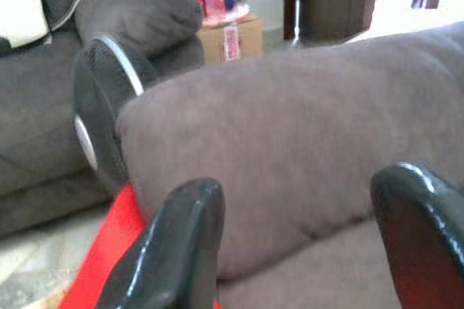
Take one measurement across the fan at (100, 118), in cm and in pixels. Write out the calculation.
Real span: about 21.6 cm
Edge pixels: (88, 162), (122, 44)
Span in pixels = sqrt((122 - 88)^2 + (162 - 44)^2) = 123 px
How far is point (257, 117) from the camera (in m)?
0.389
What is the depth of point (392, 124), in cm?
42.3
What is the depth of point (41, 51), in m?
0.912
